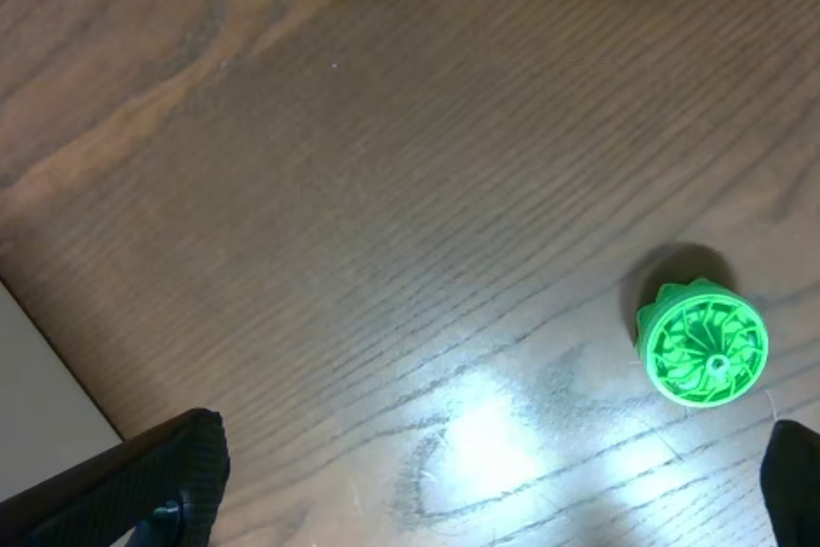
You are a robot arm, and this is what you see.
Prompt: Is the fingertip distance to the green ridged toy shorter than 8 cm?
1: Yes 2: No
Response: 2

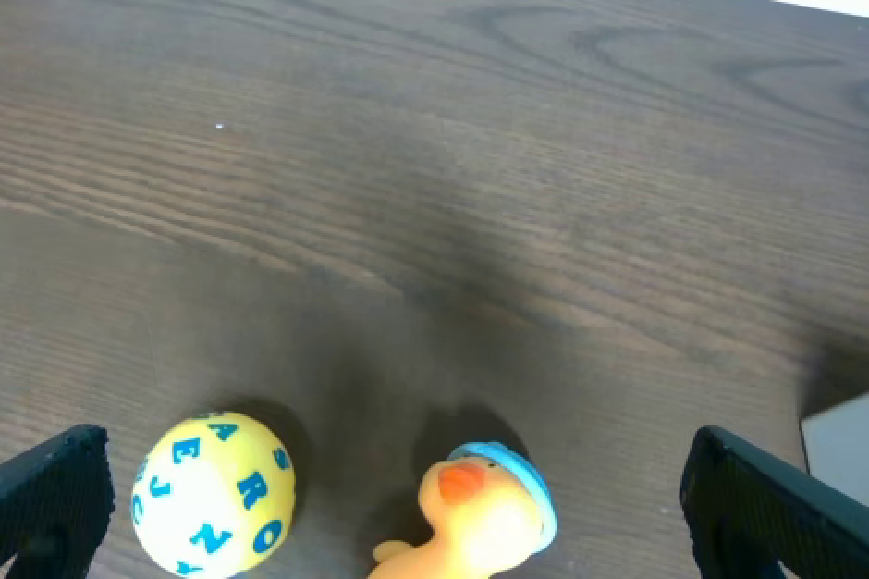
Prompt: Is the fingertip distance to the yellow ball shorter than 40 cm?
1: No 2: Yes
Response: 2

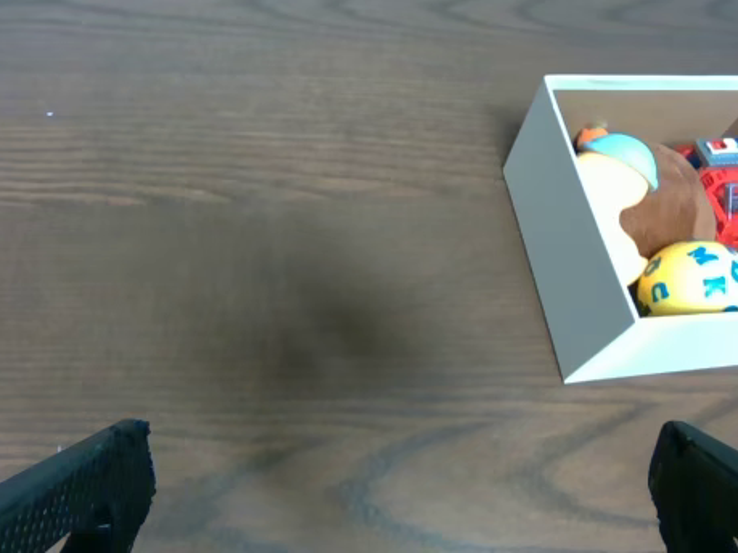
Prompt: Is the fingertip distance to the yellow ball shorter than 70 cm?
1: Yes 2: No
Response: 1

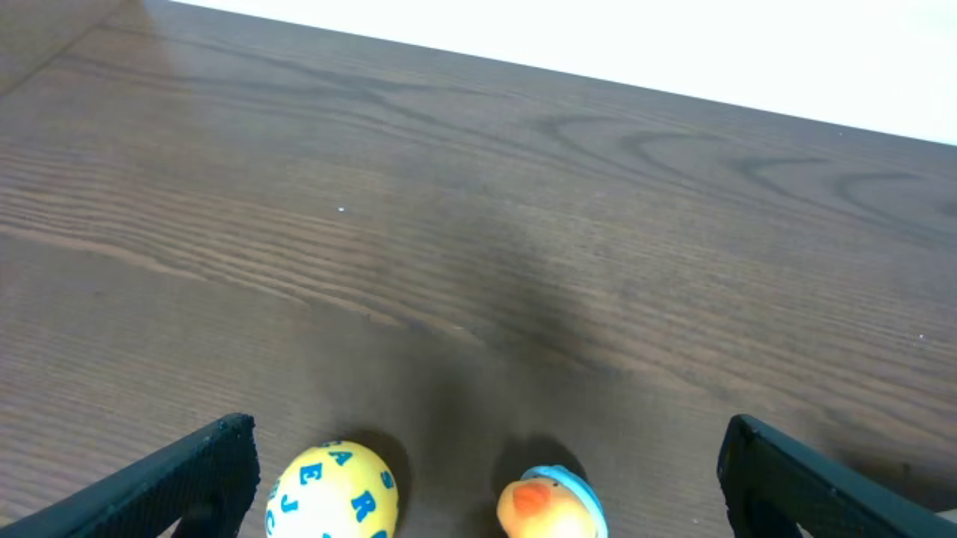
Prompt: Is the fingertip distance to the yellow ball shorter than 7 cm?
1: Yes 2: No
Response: 2

